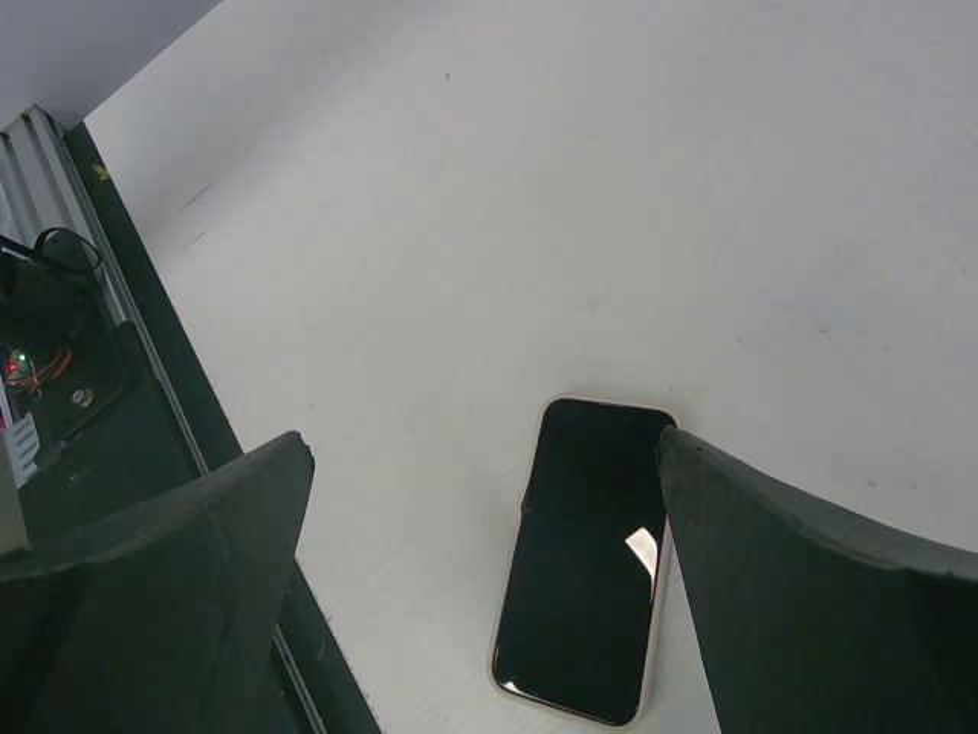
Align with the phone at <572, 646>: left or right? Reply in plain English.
Right for the phone at <572, 646>.
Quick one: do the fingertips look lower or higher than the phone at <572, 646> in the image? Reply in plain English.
The fingertips are higher in the image.
